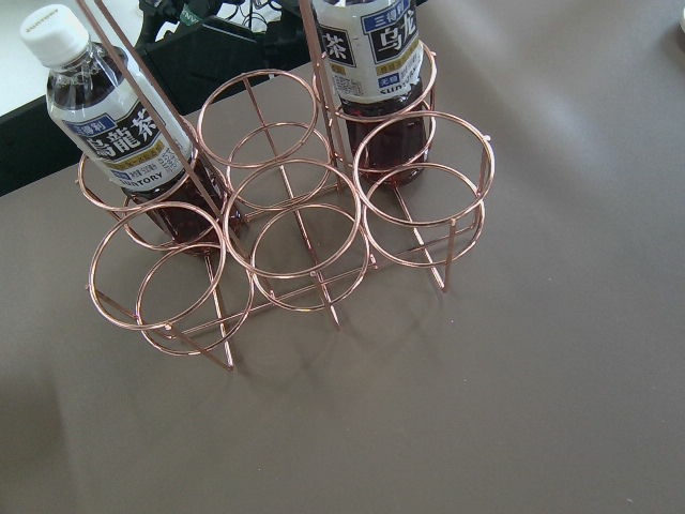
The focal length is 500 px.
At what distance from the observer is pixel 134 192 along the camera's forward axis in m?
0.341

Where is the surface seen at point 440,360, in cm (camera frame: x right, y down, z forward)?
(7.3, 7.5, 37.1)

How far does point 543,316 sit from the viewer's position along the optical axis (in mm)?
375

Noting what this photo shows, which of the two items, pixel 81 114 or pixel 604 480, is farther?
pixel 604 480

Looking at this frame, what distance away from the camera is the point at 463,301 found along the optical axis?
1.273ft

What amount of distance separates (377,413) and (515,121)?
0.937 ft

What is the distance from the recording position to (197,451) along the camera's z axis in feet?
1.203

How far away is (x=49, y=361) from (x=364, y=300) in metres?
0.267

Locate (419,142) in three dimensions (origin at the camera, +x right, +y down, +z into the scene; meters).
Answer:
(0.060, -0.092, 0.390)

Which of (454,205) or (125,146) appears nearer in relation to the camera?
(125,146)

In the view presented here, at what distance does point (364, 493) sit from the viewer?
0.340m

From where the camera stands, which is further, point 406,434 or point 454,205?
point 454,205

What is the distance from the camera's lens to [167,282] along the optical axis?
43.0 centimetres

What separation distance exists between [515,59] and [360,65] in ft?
0.788

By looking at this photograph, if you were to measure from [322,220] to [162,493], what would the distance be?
245 mm

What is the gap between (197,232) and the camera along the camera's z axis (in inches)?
15.33

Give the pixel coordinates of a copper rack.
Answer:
[288,215]

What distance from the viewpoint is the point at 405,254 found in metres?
0.409
